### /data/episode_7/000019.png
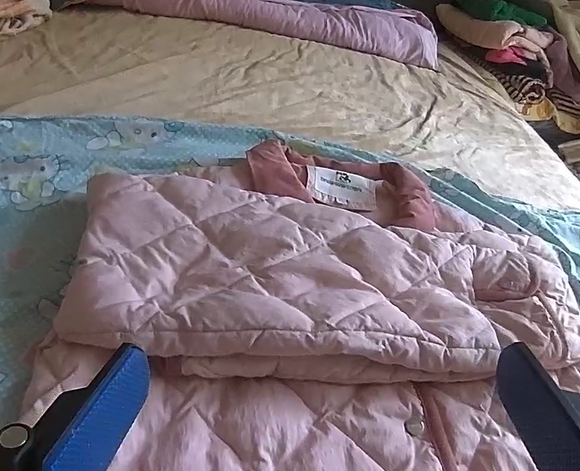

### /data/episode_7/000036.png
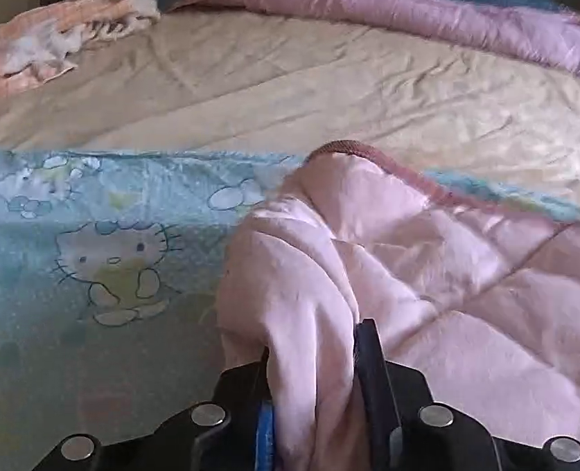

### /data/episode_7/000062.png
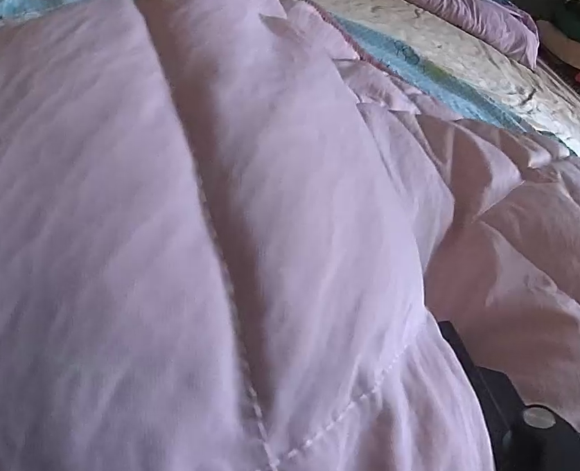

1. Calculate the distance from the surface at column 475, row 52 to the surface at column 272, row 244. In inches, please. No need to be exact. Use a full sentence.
distance from the surface at column 475, row 52 to the surface at column 272, row 244 is roughly 42 in
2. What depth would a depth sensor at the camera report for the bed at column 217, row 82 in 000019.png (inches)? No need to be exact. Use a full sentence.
The distance between the camera and the bed at column 217, row 82 in 000019.png comes out to 29 in.
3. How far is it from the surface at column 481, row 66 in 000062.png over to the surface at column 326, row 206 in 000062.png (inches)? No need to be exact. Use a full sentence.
The estimated distance from the surface at column 326, row 206 in 000062.png to the surface at column 481, row 66 in 000062.png is 36 in.
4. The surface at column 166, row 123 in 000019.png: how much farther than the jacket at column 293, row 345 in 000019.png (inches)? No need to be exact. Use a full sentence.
Measured from the camera, the surface at column 166, row 123 in 000019.png sits behind the jacket at column 293, row 345 in 000019.png by 11 in.
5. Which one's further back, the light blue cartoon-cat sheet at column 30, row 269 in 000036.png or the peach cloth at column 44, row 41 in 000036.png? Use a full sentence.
From the camera's viewpoint, the farther of the light blue cartoon-cat sheet at column 30, row 269 in 000036.png and the peach cloth at column 44, row 41 in 000036.png is the peach cloth.
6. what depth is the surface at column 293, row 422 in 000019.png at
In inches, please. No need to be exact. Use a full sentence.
The surface at column 293, row 422 in 000019.png appears at a camera distance of 11 in.
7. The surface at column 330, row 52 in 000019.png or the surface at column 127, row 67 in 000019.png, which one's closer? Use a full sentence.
Weighing the surface at column 127, row 67 in 000019.png against the surface at column 330, row 52 in 000019.png for camera distance, the nearer is the surface at column 127, row 67 in 000019.png.
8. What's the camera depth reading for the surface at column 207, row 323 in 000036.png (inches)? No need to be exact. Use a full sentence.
The camera is separated from the surface at column 207, row 323 in 000036.png by 10 in.
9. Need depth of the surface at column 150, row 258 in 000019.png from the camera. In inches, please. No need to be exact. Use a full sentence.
From where the picture was taken, the surface at column 150, row 258 in 000019.png is about 12 in away.
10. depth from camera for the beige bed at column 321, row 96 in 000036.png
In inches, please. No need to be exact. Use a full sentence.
The depth of the beige bed at column 321, row 96 in 000036.png is 22 in.
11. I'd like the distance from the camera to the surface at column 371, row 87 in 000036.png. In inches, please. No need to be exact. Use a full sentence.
The estimated depth of the surface at column 371, row 87 in 000036.png from the camera is 24 in.
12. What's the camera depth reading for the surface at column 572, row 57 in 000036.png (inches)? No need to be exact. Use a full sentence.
The distance between the lens and the surface at column 572, row 57 in 000036.png is 33 in.
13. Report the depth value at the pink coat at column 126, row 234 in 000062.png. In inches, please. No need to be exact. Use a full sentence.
Measured from the camera, the pink coat at column 126, row 234 in 000062.png is 2 in away.
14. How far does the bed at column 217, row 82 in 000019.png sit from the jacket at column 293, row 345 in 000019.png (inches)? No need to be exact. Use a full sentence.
The jacket at column 293, row 345 in 000019.png and the bed at column 217, row 82 in 000019.png sit about 24 in from each other.
